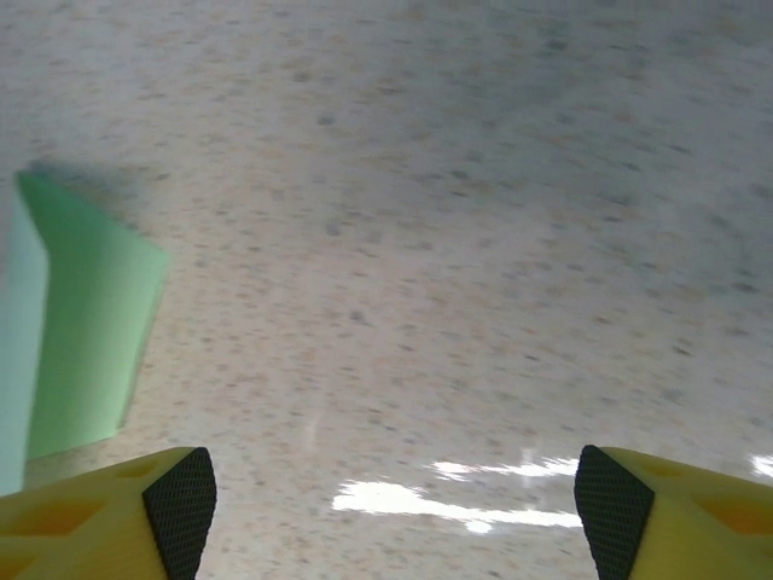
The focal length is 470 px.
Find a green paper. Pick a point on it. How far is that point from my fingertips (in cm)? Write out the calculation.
Where the fingertips would meet: at (395, 470), depth ≈ 9.3 cm
Green paper: at (105, 280), depth ≈ 21.4 cm
Forward = object depth − fingertip depth = 21.4 − 9.3 = 12.1 cm
Right of the fingertips ≈ -13.0 cm
Down from the fingertips ≈ -4.1 cm
Straight-line distance = √(forward² + right² + down²) = √(12.1² + (-13.0)² + (-4.1)²) = 18.2 cm
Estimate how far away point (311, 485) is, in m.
0.19
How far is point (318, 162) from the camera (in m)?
0.16
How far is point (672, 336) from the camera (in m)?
0.13
